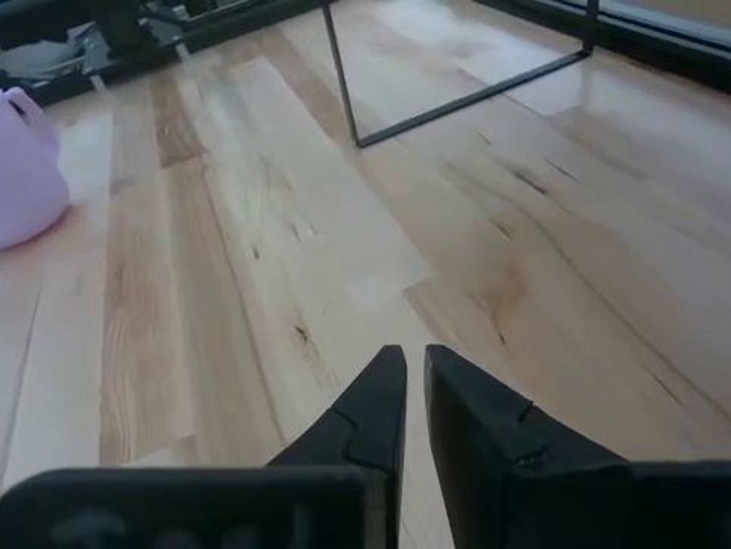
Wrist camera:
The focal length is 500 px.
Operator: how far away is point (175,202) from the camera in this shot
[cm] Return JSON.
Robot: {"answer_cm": 36.1}
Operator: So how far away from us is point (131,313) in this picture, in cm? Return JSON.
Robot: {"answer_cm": 28.1}
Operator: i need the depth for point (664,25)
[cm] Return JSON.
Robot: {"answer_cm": 35.3}
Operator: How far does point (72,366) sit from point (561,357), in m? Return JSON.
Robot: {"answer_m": 0.243}
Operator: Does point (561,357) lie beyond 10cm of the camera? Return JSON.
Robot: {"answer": true}
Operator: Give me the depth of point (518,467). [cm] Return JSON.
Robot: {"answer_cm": 6.1}
